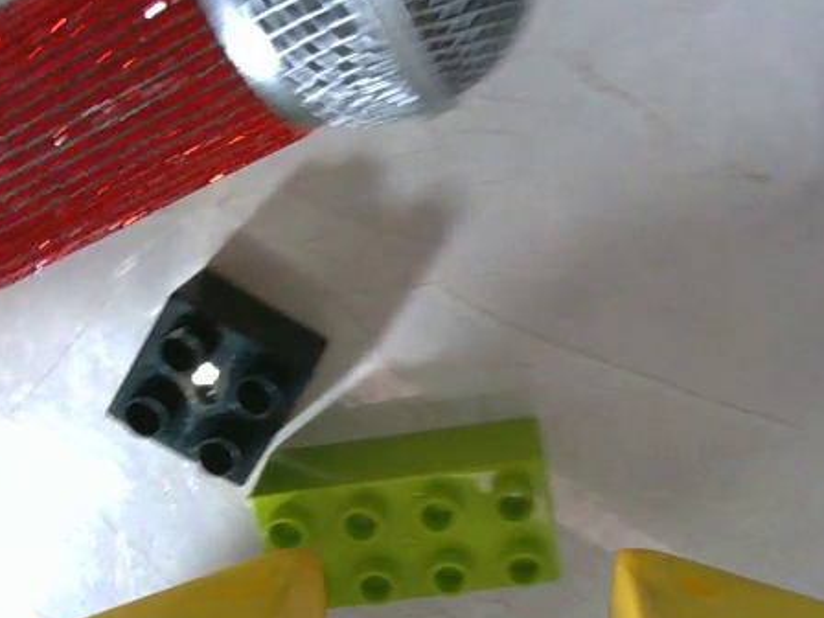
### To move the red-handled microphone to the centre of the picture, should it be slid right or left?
right

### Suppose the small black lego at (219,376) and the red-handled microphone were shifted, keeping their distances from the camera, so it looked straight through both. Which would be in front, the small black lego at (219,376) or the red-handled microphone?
the red-handled microphone

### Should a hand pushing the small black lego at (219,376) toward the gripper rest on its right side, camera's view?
no

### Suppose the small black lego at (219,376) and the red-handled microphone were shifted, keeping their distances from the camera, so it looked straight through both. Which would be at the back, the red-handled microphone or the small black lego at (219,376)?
the small black lego

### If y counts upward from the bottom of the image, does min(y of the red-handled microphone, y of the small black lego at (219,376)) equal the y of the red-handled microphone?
no

